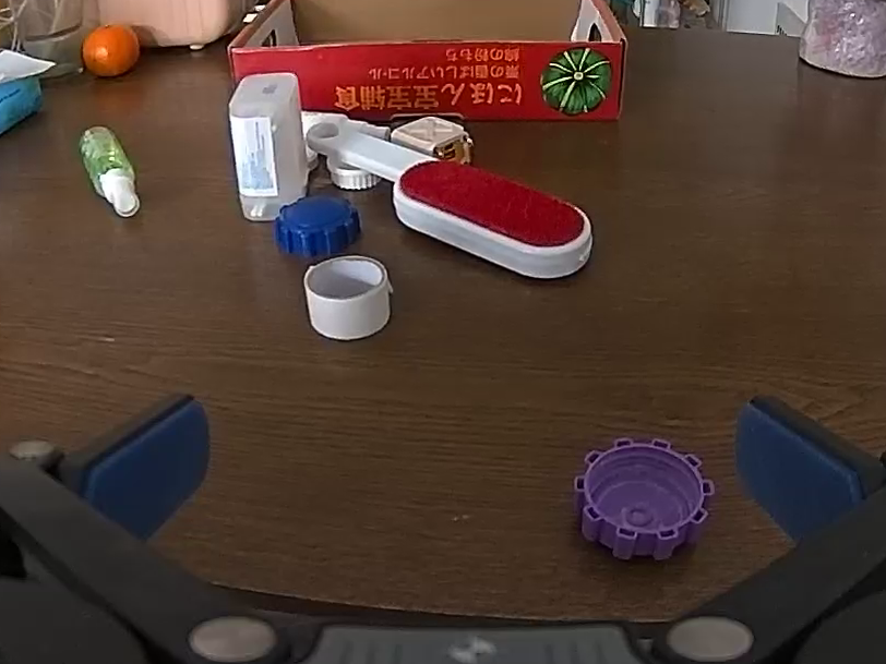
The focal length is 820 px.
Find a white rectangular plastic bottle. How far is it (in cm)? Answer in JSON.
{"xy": [266, 146], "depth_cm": 51.4}
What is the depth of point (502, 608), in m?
0.276
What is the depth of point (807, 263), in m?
0.482
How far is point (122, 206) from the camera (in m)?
0.528
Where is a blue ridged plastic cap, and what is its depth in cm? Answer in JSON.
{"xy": [318, 228], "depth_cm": 49.4}
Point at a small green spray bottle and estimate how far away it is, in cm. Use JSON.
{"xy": [108, 168], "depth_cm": 55.7}
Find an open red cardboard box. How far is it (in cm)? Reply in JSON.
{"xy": [430, 64], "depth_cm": 65.8}
